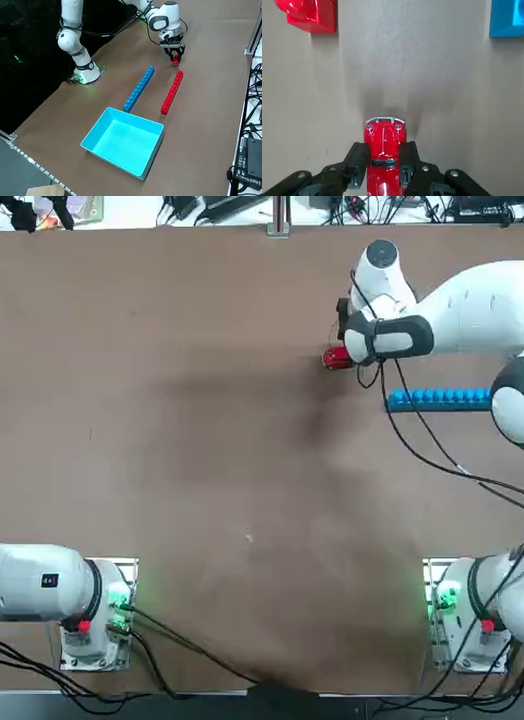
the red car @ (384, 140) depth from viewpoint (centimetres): 14.4
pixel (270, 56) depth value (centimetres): 18.5
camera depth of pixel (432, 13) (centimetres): 16.9
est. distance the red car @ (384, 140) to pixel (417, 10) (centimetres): 14.1
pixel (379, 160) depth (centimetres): 14.0
